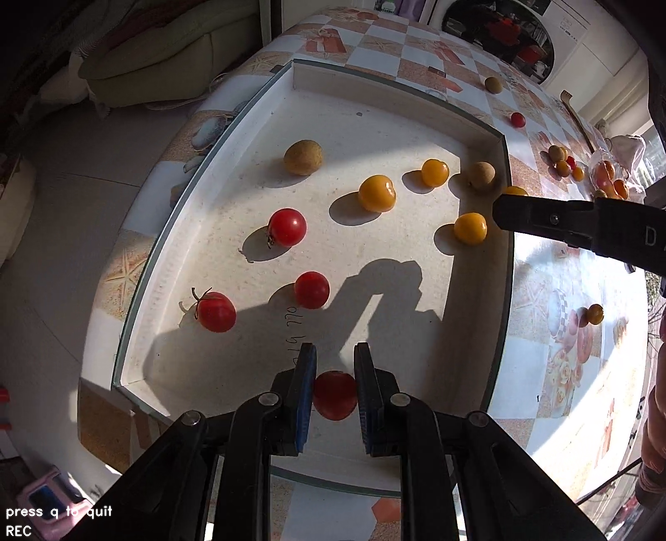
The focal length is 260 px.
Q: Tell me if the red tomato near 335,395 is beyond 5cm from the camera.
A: Yes
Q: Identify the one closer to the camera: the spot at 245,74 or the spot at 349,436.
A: Out of the spot at 245,74 and the spot at 349,436, closest to the camera is the spot at 349,436.
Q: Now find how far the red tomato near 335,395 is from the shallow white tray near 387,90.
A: distance from the shallow white tray near 387,90 to the red tomato near 335,395 is roughly 23.8cm
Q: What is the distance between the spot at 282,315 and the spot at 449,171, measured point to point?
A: Measured point to point, the spot at 282,315 and the spot at 449,171 are 17.7cm apart.
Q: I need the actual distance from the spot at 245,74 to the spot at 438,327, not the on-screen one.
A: The straight-line distance between the spot at 245,74 and the spot at 438,327 is 30.6cm.
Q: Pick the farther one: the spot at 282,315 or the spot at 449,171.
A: For the spot at 282,315 versus the spot at 449,171, the deeper object is the spot at 449,171.
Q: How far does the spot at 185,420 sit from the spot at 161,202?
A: The distance of the spot at 161,202 from the spot at 185,420 is about 16.8cm.
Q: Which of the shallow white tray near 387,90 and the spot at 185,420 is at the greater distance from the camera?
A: Of the two, the shallow white tray near 387,90 and the spot at 185,420, the farther is the shallow white tray near 387,90.
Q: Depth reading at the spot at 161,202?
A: The range from the camera to the spot at 161,202 is 15.8cm.
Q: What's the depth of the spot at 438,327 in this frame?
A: In this image, the depth of the spot at 438,327 is roughly 15.7cm.
